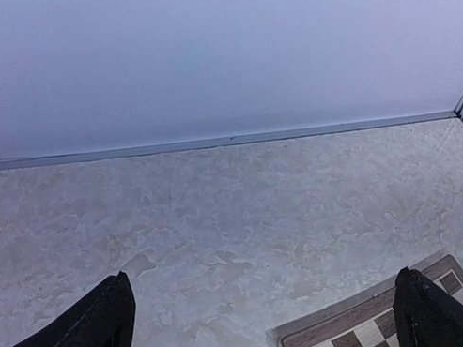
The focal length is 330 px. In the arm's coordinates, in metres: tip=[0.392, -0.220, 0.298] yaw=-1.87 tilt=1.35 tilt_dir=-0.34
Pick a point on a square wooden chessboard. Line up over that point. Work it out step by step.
Square wooden chessboard: pixel (362, 329)
Where the gripper would land: below the picture
Offset right in the picture ≈ 0.161 m
Offset up in the picture ≈ 0.063 m
Picture right, in the arm's axes = (cos(yaw), sin(yaw)) = (cos(-1.87), sin(-1.87)) = (-0.295, -0.956)
Picture up, in the arm's axes = (-sin(yaw), cos(yaw)) = (0.956, -0.295)
Move = offset right × picture right + offset up × picture up = 0.161 × (-0.295, -0.956) + 0.063 × (0.956, -0.295) = (0.013, -0.173) m
New position = tip + move = (0.392, -0.220) + (0.013, -0.173) = (0.405, -0.393) m
Length of the move = √(0.013² + (-0.173)²) = 0.173 m
Lined up already (within 0.02 m)? 0.173 ≥ 0.02, so no
